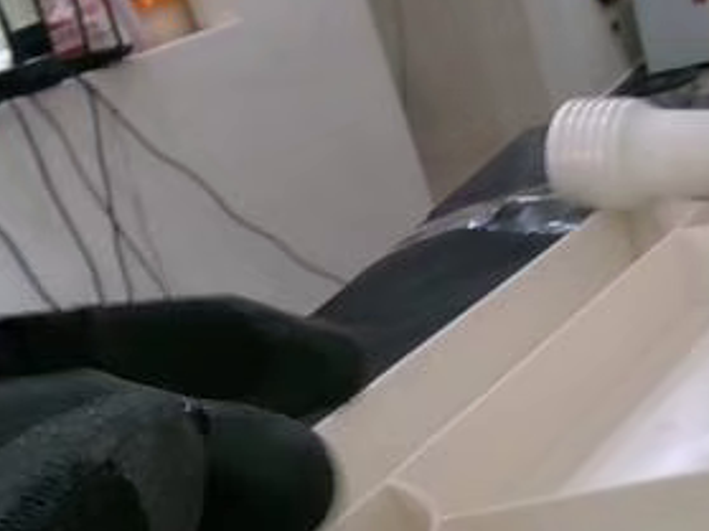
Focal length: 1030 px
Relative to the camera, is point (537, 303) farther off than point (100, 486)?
Yes.
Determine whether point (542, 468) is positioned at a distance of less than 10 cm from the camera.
No.
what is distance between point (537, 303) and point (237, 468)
25.0 cm.
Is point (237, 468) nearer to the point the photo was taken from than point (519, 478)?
Yes.
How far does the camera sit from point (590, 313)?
32.2 cm.
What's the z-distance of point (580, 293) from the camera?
36.1 cm.
